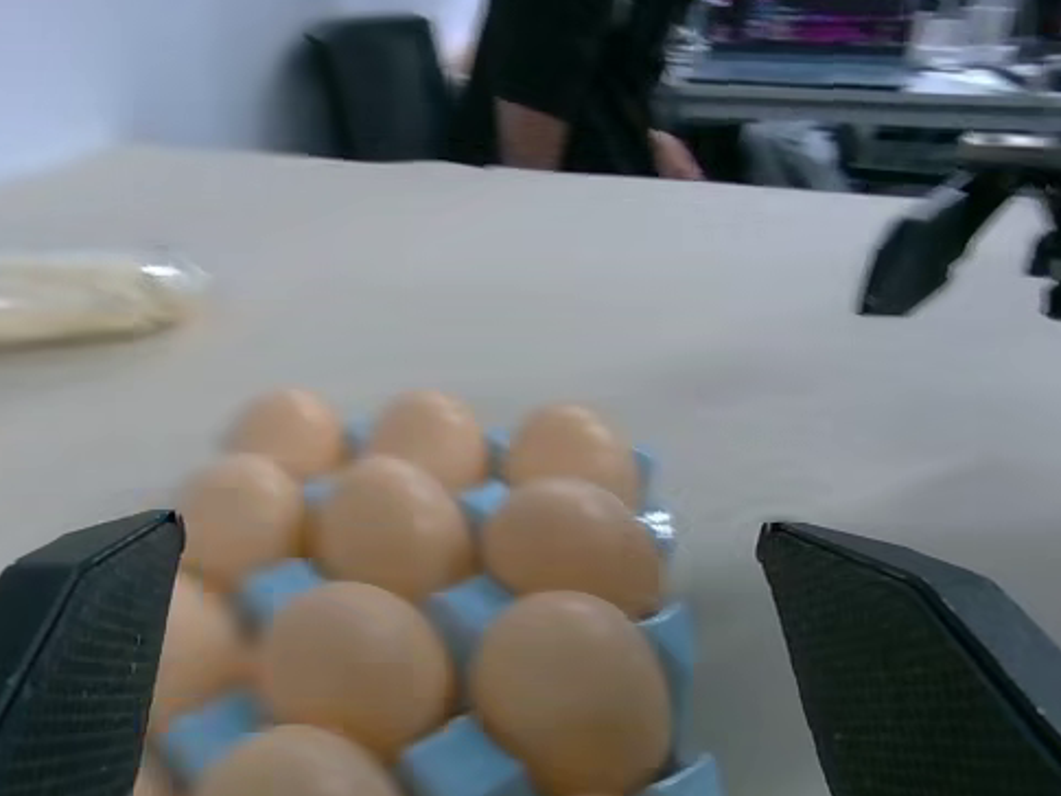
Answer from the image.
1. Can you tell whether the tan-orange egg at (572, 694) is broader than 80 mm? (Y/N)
N
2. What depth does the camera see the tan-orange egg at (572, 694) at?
17.4 cm
